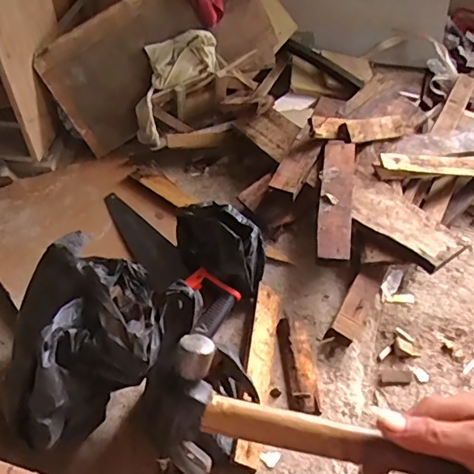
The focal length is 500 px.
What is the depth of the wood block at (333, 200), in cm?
96.3
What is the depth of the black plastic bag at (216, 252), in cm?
91.7
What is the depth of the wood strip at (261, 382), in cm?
80.2
